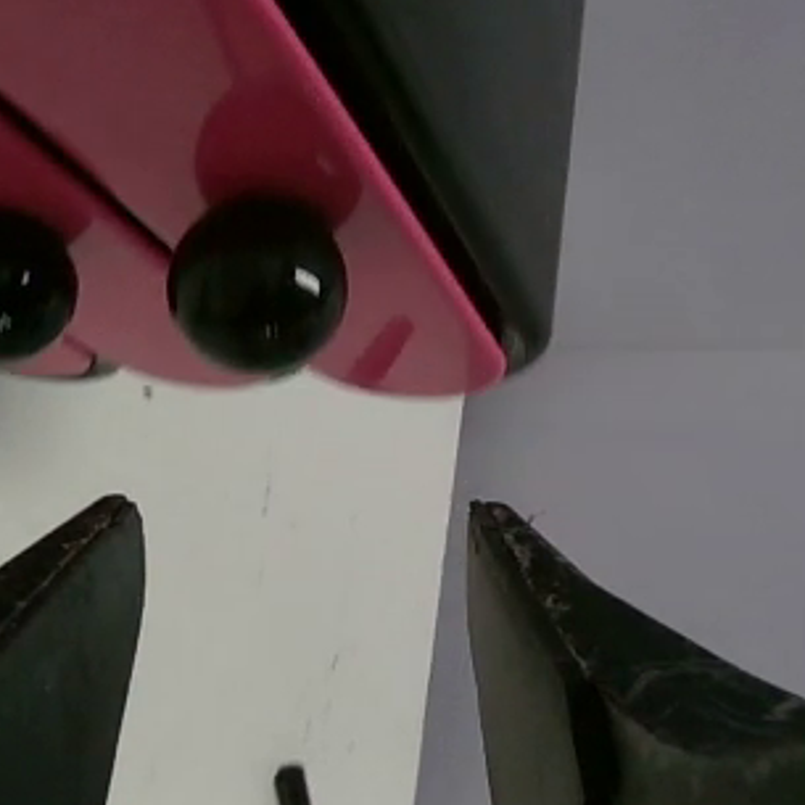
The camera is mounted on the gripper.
Q: In the real world, how wide is the black knob located at x=257, y=270?
(a) 29 mm
(b) 49 mm
A: a
Q: Give me the depth of the black knob located at x=257, y=270.
(a) 75 mm
(b) 249 mm
(c) 112 mm
(d) 167 mm
A: d
